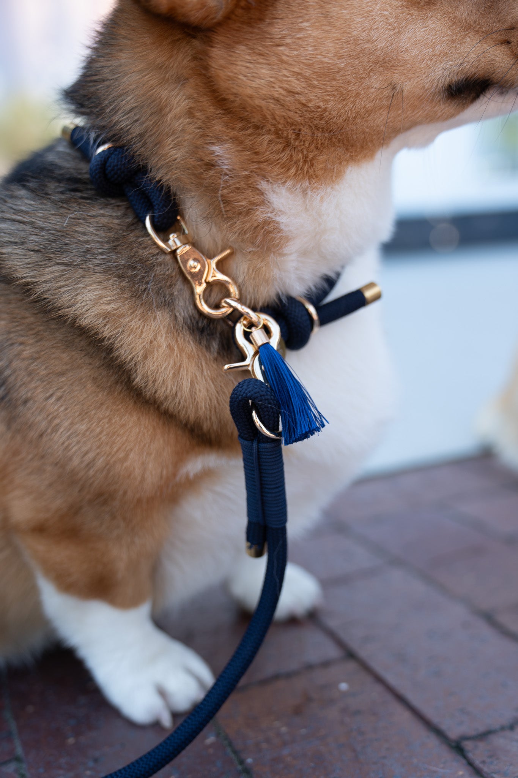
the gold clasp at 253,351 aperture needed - 3 centimetres
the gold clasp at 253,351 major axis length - 6 centimetres
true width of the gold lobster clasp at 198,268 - 3 centimetres
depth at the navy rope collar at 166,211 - 49 centimetres
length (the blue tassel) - 5 centimetres
